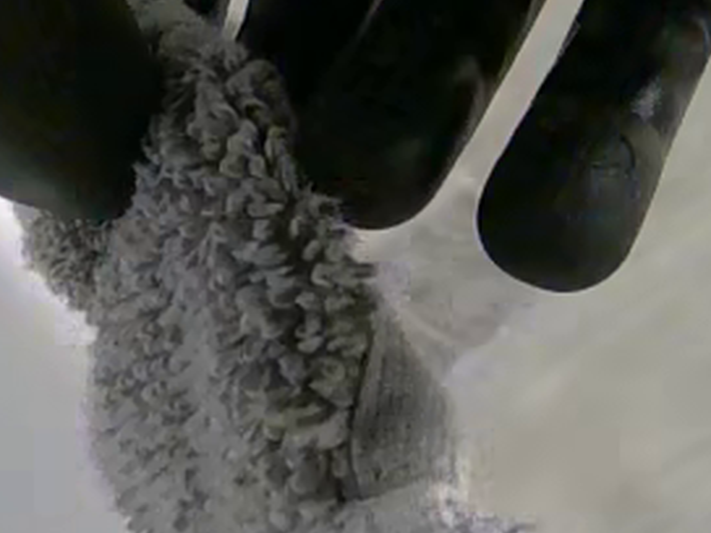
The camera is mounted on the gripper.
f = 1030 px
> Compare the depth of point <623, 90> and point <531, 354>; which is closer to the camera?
point <623, 90>
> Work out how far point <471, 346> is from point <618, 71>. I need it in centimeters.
50.3 cm
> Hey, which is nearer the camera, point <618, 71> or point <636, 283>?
point <618, 71>
